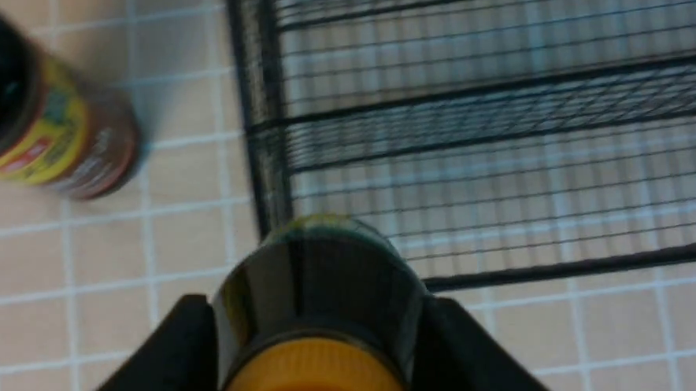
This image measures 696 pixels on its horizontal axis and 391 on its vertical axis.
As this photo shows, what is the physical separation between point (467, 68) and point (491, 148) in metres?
0.05

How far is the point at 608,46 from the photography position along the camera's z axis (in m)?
0.42

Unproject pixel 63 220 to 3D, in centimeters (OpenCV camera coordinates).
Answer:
(-16.9, 1.5, 41.3)

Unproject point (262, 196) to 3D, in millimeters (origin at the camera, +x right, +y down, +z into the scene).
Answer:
(-33, 0, 277)

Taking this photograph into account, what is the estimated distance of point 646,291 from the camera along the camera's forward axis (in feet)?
1.35

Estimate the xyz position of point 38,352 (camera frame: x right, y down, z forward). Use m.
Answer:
(-0.180, 0.091, 0.407)

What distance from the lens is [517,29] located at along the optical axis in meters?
0.42

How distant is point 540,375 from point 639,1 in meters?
0.22

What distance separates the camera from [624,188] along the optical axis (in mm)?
419

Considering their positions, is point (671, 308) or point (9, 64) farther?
point (671, 308)

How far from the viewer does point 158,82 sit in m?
0.42

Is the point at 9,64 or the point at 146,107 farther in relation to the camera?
the point at 146,107

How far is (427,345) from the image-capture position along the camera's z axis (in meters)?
0.11

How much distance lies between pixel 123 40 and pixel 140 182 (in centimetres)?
8.9

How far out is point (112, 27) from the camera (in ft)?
1.40

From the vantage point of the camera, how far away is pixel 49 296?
1.344ft

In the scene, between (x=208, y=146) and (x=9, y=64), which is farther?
(x=208, y=146)

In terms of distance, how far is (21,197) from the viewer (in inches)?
16.32

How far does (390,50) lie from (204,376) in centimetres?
34.4

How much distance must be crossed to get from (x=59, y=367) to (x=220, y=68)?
199 millimetres

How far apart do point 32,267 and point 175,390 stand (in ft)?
1.20
